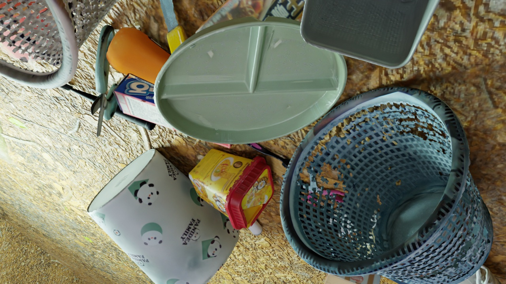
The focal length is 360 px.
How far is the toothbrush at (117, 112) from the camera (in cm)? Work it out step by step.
Edge pixels: (64, 85), (153, 128)
True size across the line of sight ≈ 19.2 cm
Size in pixels = √((153 - 64)² + (128 - 85)²) = 99 px
Depth = focal length × true size / size in pixels = 360 × 19.2 / 99 = 69.8 cm
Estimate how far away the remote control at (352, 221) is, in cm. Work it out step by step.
Edge pixels: (316, 216), (381, 216)
True size across the line of sight ≈ 12.1 cm
Size in pixels = 381 - 316 = 65 px
Depth = focal length × true size / size in pixels = 360 × 12.1 / 65 = 67.0 cm
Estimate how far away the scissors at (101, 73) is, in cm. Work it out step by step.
Edge pixels: (100, 32), (100, 132)
True size across the line of sight ≈ 16.3 cm
Size in pixels = 132 - 32 = 100 px
Depth = focal length × true size / size in pixels = 360 × 16.3 / 100 = 58.7 cm
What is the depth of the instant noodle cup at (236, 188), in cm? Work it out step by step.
Edge pixels: (205, 155), (264, 208)
True size across the line of sight ≈ 14.6 cm
Size in pixels = √((264 - 205)² + (208 - 155)²) = 79 px
Depth = focal length × true size / size in pixels = 360 × 14.6 / 79 = 66.5 cm
